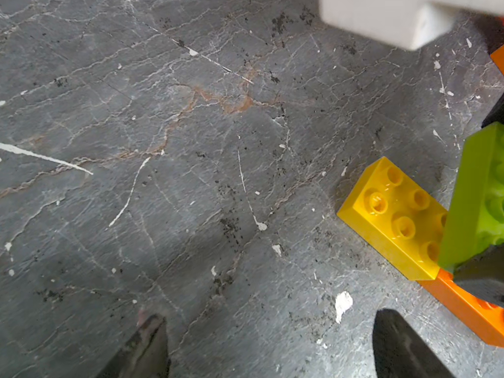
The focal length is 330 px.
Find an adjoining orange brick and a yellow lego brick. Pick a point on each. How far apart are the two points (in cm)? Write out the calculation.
Adjoining orange brick: at (502, 326), depth ≈ 14.9 cm
Yellow lego brick: at (390, 212), depth ≈ 15.4 cm
Offset in the image plane ≈ 6.8 cm
Depth offset = 15.4 - 14.9 = 0.5 cm
Straight-line distance = √(offset in the image plane² + depth offset²) = √(6.8² + 0.5²) = 6.8 cm
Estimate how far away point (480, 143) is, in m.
0.152
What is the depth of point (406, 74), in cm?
21.0
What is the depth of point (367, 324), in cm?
15.3
